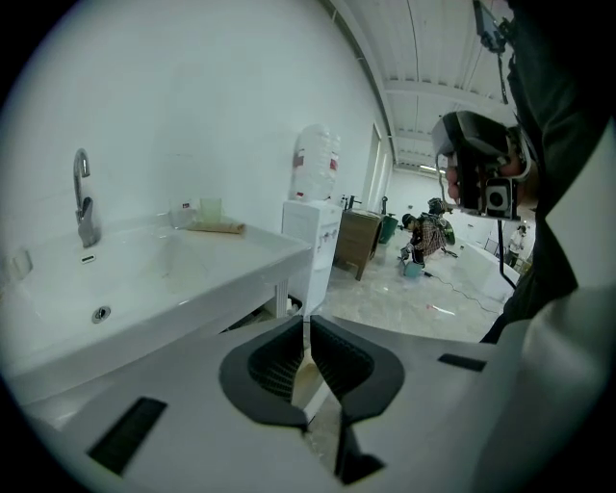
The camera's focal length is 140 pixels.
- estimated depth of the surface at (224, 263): 28.7 cm
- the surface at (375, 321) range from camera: 108.1 cm
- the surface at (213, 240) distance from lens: 38.3 cm
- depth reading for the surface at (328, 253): 102.5 cm
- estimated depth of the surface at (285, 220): 95.9 cm
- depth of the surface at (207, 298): 16.1 cm
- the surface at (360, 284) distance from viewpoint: 155.7 cm
